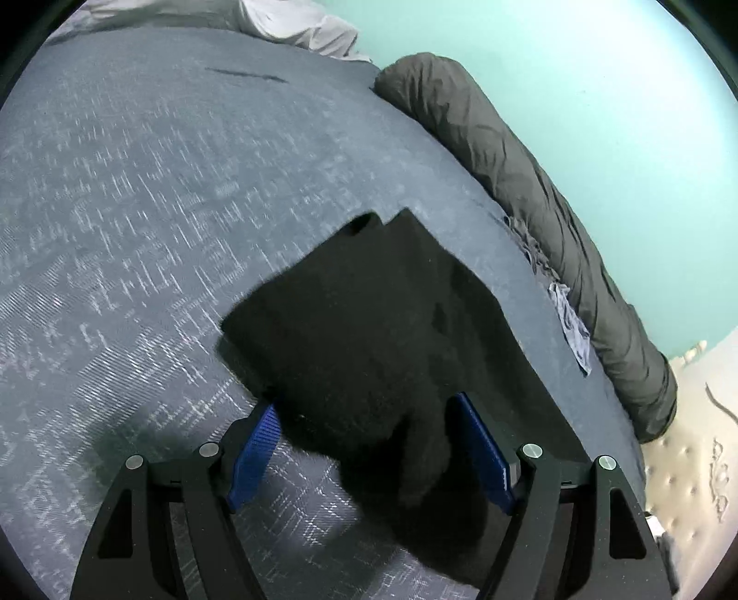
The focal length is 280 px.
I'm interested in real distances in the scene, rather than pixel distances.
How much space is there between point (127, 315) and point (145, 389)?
32mm

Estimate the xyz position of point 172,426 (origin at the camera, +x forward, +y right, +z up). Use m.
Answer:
(0.081, -0.074, -0.042)

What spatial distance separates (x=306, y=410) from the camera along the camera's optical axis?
4.04 inches

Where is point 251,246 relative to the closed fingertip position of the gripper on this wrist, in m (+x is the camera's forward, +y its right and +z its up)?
(0.012, -0.064, 0.072)

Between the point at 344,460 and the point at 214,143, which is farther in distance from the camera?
the point at 214,143

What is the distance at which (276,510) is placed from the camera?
8.9 centimetres

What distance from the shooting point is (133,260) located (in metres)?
0.095

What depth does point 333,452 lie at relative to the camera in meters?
0.112

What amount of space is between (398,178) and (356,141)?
77 millimetres

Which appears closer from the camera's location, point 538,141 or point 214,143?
point 214,143

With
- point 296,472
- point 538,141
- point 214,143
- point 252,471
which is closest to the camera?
point 252,471

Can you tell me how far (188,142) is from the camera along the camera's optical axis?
5.69 inches

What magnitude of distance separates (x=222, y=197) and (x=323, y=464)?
15.7 cm

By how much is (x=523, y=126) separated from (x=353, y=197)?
92.2cm

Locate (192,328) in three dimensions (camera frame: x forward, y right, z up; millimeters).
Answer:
(103, -75, -6)

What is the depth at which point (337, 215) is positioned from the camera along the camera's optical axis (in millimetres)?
210

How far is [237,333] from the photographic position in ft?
0.352

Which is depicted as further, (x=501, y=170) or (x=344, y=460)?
(x=501, y=170)

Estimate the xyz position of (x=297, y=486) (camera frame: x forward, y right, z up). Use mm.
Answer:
(101, -30, -72)

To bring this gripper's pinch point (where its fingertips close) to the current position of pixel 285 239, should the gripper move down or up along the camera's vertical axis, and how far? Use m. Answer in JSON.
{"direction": "up", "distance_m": 0.079}

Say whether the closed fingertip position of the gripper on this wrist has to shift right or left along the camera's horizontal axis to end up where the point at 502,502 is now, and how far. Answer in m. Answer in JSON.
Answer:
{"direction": "right", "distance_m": 0.038}

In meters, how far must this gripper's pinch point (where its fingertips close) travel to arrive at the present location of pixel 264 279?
0.075

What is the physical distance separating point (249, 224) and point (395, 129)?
478mm

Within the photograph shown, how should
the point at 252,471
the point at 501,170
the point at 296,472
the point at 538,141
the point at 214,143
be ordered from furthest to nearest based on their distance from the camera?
the point at 538,141 → the point at 501,170 → the point at 214,143 → the point at 296,472 → the point at 252,471

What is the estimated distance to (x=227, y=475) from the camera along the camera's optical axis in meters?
0.061

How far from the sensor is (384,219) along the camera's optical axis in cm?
25.1

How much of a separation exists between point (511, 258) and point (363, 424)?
0.487 meters
